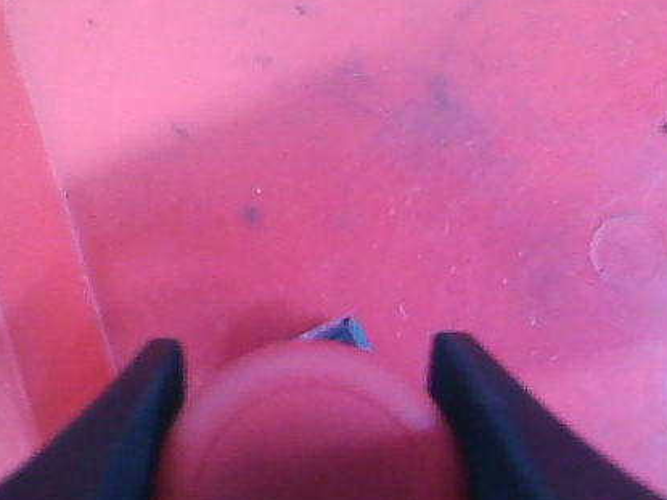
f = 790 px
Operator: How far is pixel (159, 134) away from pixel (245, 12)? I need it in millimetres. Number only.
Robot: 38
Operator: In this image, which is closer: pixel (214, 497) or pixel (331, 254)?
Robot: pixel (214, 497)
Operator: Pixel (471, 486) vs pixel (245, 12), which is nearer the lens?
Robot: pixel (471, 486)
